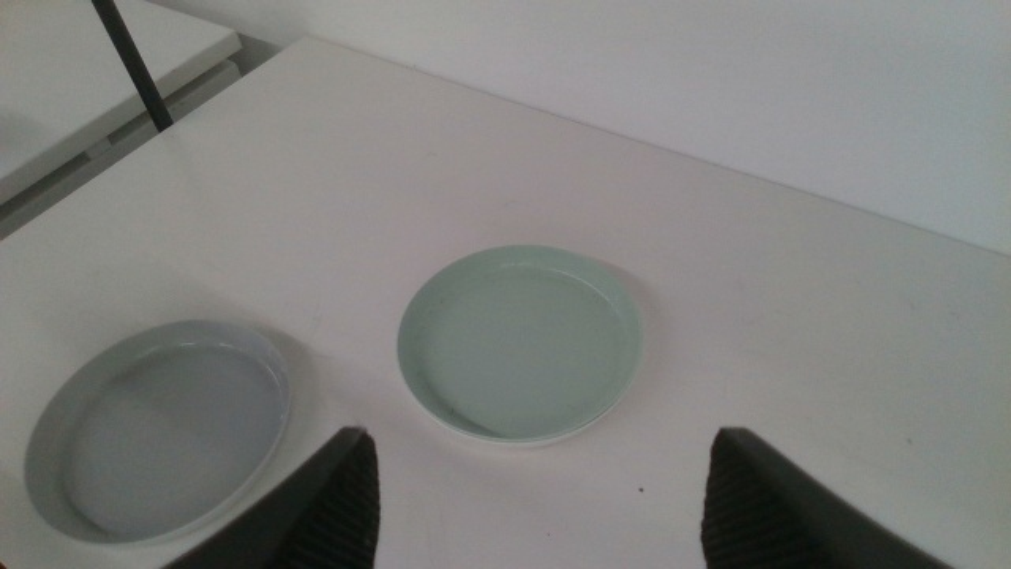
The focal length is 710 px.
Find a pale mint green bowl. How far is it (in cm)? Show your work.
Position in the image: (518, 342)
Endpoints: (398, 343), (640, 343)
Size in pixels = 640 - 398 = 242 px
Real size ~ 18.3 cm
Distance from the camera = focal length * real size / size in pixels = 710 * 18.3 / 242 = 53.7 cm
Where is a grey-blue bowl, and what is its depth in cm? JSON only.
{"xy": [158, 427], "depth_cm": 52.9}
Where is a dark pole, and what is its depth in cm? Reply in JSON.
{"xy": [136, 64], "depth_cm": 74.9}
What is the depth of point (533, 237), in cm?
63.1
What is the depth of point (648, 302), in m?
0.570
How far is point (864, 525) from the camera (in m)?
0.085
